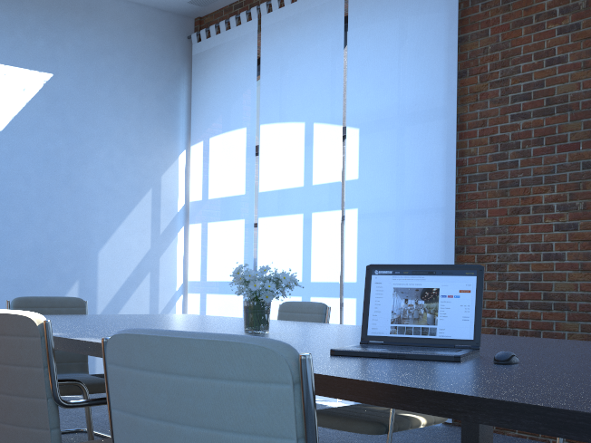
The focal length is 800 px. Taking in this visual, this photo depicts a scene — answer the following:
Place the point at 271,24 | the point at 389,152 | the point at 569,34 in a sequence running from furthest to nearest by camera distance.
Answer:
1. the point at 271,24
2. the point at 389,152
3. the point at 569,34

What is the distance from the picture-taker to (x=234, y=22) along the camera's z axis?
8391 mm

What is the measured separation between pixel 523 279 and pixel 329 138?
7.68ft

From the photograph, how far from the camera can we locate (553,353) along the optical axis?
255cm

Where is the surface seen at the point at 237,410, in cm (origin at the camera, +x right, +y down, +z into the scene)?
(-10, 33, 139)

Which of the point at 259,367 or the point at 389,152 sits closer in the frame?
the point at 259,367

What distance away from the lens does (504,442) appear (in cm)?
525

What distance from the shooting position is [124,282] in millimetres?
8453

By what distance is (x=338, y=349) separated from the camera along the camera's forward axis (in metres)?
2.34

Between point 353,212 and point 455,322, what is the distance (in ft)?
14.2

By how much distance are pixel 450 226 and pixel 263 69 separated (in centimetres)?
291

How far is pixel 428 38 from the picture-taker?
6.28m

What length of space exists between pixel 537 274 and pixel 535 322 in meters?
0.33

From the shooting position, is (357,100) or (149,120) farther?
(149,120)

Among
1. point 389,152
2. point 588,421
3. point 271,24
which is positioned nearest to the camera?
point 588,421

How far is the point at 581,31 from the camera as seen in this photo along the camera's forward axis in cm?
531

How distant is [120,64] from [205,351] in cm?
757

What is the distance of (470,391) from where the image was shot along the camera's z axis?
1544 mm

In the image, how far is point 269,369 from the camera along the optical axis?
135 cm

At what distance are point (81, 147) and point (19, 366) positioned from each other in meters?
6.02

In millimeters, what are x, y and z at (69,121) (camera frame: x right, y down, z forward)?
(-2259, -990, 8183)

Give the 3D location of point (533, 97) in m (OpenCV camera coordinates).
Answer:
(1.64, -0.85, 5.56)
